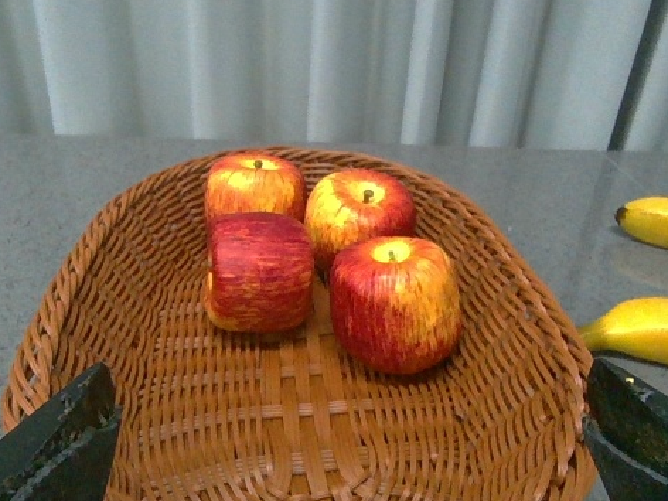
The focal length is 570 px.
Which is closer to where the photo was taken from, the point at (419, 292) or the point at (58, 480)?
The point at (58, 480) is closest.
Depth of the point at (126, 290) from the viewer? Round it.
Around 12 inches.
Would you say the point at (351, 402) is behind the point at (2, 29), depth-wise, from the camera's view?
No.
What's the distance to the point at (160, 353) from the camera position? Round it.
Close to 12 inches.
